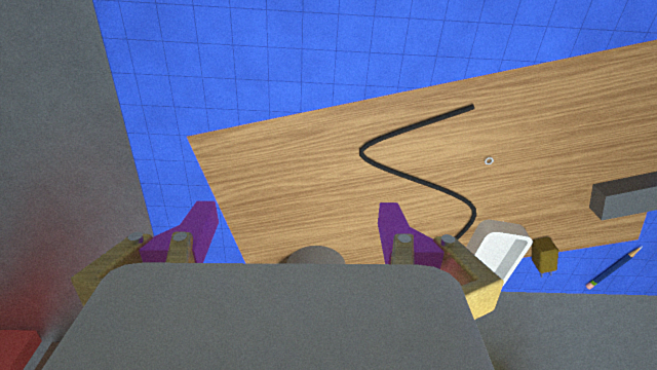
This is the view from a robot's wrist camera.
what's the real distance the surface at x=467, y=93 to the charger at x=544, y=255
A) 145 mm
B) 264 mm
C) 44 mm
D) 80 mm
B
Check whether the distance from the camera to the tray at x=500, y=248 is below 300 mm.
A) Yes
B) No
B
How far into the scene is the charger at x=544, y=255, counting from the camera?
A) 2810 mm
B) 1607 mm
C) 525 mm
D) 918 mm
C
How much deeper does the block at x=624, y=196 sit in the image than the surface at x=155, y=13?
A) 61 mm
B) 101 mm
B
